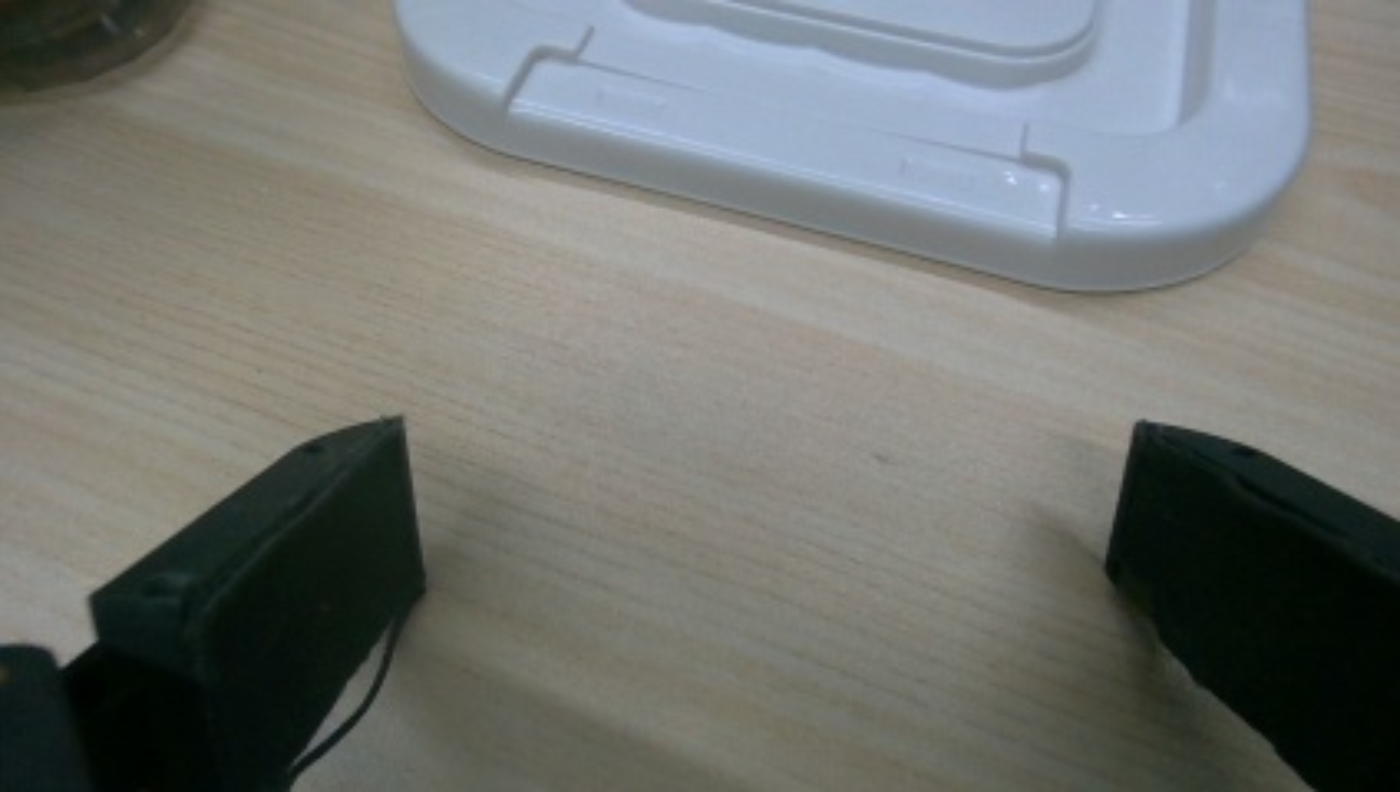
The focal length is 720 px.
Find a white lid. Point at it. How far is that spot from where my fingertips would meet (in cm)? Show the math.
Where the fingertips would meet: at (755, 437), depth ≈ 11.2 cm
White lid: at (1048, 140), depth ≈ 11.7 cm
Forward = object depth - fingertip depth = 11.7 - 11.2 = 0.5 cm
Right of the fingertips ≈ 4.8 cm
Down from the fingertips ≈ -4.8 cm
Total distance = √(forward² + right² + down²) = √(0.5² + 4.8² + (-4.8)²) = 6.8 cm
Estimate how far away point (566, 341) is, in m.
0.113
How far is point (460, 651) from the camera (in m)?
0.091
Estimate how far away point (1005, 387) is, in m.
0.109
